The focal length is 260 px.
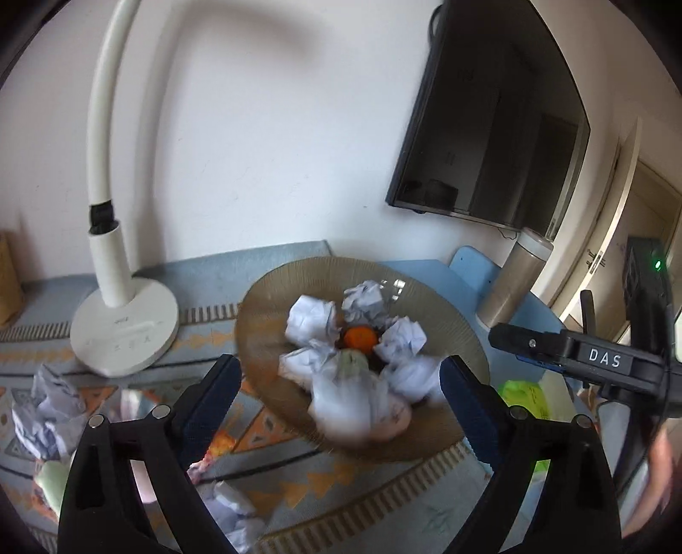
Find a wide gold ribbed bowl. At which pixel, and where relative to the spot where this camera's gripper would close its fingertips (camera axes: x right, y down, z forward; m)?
[264, 307], offset (-0.077, -0.010, 0.139)

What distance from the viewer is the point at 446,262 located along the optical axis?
0.66 m

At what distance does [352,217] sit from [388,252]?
0.13 metres

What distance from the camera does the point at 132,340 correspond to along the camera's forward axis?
8.47 inches

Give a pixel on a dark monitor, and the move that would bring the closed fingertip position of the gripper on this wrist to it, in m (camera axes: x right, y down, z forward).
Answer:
(490,128), offset (0.241, -0.281, 0.177)

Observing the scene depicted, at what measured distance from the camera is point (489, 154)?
0.34 meters

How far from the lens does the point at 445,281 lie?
545 millimetres

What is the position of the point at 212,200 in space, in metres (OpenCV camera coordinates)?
(-0.170, -0.113, 0.311)

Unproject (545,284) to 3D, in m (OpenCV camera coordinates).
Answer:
(1.566, -0.002, 1.522)

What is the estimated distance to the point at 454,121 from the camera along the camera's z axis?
27.9 cm

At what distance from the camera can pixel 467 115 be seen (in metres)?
0.28

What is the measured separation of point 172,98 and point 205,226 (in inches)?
7.36

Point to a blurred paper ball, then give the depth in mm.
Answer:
(350, 405), 188 mm

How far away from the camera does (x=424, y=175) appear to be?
1.046 ft

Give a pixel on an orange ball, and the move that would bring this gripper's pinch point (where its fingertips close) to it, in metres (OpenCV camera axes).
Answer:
[360,337], offset (0.026, 0.026, 0.166)

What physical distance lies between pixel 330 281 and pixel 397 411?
0.603 feet

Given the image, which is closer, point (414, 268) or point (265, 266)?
point (265, 266)

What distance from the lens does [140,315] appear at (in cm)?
24.4

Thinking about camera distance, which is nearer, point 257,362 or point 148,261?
point 257,362

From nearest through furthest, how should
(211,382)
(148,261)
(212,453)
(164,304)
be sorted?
(211,382) → (212,453) → (164,304) → (148,261)

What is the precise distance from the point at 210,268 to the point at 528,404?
462 mm
